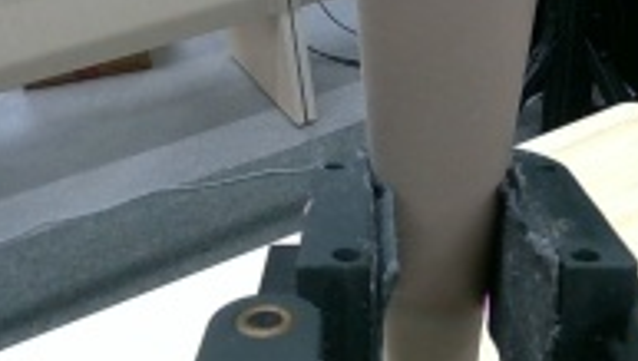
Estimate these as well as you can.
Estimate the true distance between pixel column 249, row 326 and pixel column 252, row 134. Roughly 1867 mm in a straight line.
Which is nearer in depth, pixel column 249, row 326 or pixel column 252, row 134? Pixel column 249, row 326 is closer.
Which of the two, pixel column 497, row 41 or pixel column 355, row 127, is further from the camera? Farther: pixel column 355, row 127
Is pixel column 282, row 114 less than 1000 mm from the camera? no
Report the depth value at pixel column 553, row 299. Roughly 76 mm from the viewpoint.
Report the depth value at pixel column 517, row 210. Pixel column 517, row 210 sits about 90 mm away.
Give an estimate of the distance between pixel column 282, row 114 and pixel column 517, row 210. Estimated: 1922 mm.
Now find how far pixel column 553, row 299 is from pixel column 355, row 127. About 1846 mm, straight-line.
